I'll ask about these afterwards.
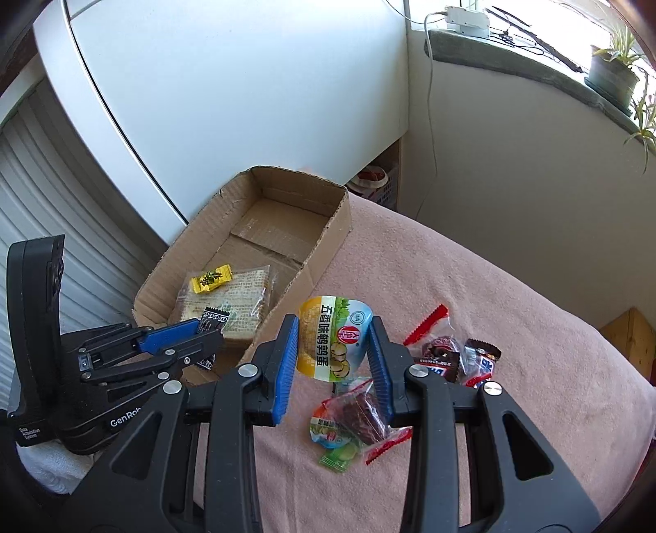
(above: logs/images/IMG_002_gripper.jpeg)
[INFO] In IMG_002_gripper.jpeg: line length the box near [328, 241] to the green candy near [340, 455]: 0.211 m.
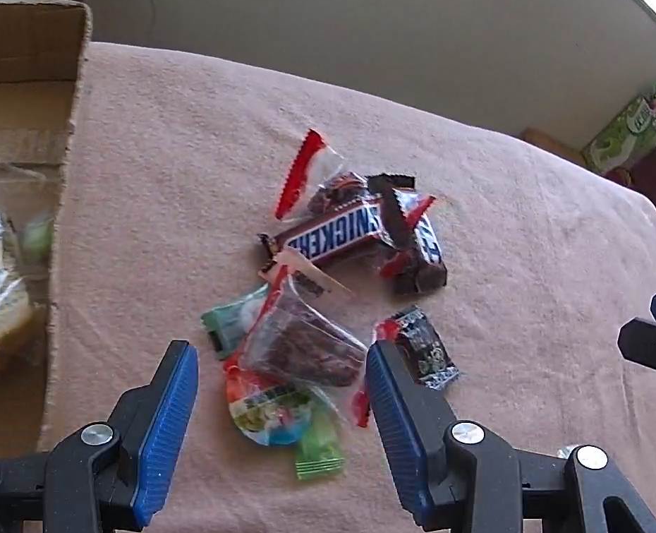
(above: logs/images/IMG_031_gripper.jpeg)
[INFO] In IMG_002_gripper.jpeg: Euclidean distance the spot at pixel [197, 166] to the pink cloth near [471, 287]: 0.365 m.
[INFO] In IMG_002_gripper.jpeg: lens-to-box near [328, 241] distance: 0.260 m.
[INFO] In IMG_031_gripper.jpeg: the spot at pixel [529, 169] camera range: 0.373 m.
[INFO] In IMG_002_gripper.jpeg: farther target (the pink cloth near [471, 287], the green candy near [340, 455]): The pink cloth.
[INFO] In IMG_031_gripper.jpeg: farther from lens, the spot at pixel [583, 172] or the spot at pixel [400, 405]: The spot at pixel [583, 172].
